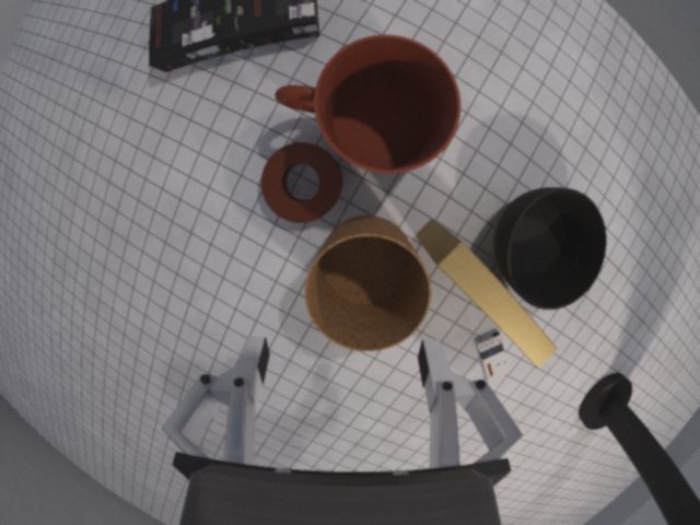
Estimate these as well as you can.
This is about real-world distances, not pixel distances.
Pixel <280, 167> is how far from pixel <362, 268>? About 4.5 in.
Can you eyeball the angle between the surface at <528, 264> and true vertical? About 90°.
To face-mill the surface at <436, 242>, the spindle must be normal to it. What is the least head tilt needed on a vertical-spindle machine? About 90°.
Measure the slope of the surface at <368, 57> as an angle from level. About 90°.
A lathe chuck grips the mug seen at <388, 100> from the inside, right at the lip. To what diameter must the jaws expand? About 3.3 in.
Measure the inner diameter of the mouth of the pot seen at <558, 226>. About 3.9 in.
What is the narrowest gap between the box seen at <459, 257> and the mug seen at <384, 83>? About 2.0 in.
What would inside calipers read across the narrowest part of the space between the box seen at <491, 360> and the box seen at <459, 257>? About 0.6 in.
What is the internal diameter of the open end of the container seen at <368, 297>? About 3.2 in.
